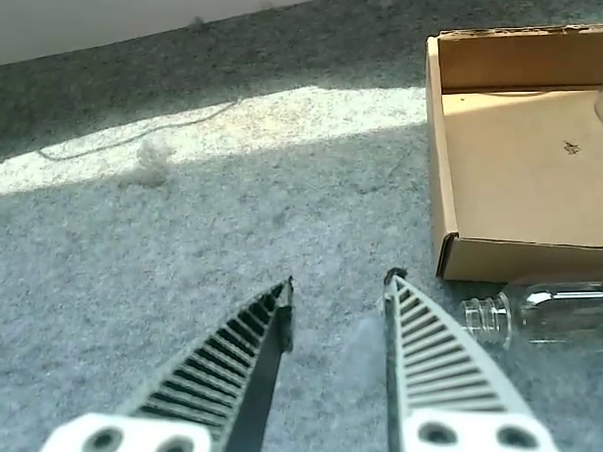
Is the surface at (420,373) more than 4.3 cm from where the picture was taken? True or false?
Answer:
true
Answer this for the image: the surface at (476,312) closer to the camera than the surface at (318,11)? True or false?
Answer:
true
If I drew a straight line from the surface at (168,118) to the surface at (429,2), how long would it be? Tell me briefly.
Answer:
Looks like 23.1 cm.
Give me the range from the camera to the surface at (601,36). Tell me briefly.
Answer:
Maybe 26.4 cm.
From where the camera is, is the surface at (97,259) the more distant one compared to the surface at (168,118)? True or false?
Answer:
false
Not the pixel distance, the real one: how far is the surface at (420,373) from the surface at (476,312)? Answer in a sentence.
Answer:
My estimate is 11.6 cm.
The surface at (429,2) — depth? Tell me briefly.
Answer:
37.0 cm, roughly.
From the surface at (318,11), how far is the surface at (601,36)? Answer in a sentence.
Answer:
I'd say 21.4 cm.
